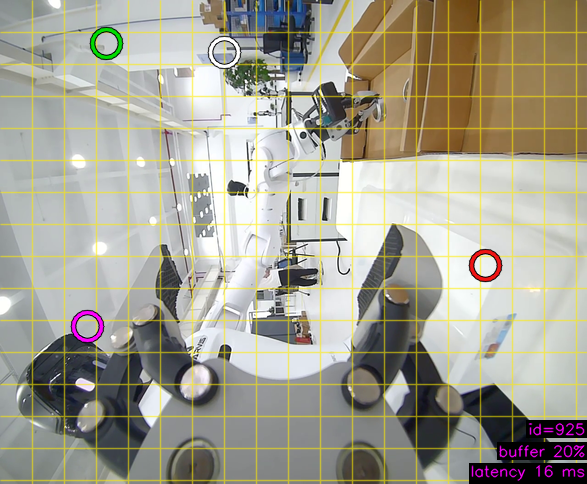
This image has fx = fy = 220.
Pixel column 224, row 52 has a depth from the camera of 347 centimetres.
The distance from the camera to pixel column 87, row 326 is 376 centimetres.
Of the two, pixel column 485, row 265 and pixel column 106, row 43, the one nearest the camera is pixel column 485, row 265.
